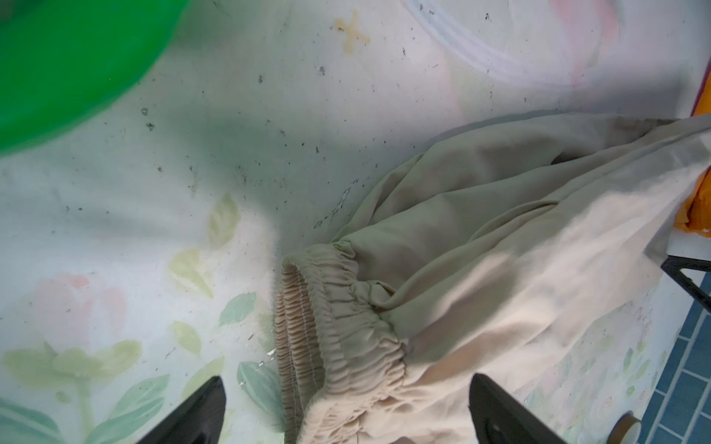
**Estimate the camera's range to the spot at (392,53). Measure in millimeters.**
roughly 167 mm

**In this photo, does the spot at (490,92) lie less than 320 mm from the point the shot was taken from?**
yes

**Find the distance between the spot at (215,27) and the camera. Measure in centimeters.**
roughly 12.7 cm

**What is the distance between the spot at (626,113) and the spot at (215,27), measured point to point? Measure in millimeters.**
roughly 416 mm

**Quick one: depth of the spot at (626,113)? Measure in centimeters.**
roughly 28.4 cm

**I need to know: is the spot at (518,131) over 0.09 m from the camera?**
yes

